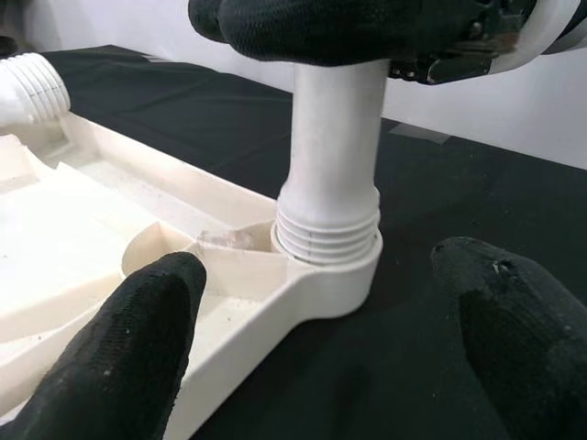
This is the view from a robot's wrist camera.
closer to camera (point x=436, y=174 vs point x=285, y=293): point x=285, y=293
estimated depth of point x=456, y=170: 12.7 inches
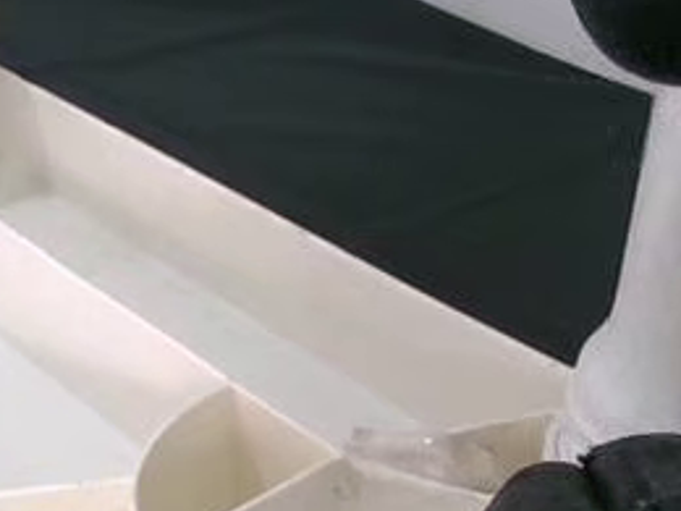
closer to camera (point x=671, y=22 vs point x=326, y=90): point x=671, y=22
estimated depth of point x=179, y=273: 11.7 inches
